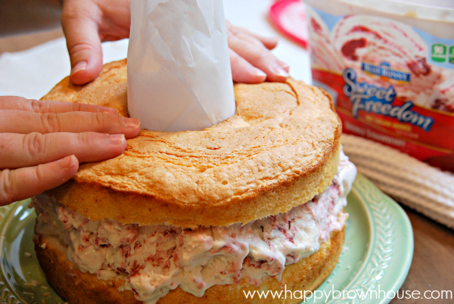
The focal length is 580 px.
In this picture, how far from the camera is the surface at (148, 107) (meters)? About 0.436 meters
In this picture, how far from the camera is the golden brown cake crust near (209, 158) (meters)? About 0.411 meters
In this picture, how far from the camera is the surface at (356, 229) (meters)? About 0.522 meters
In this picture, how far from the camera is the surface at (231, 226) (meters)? About 0.409 meters
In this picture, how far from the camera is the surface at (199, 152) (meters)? About 0.416 meters
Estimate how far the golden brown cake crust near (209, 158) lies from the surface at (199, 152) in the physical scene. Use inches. About 0.4 inches
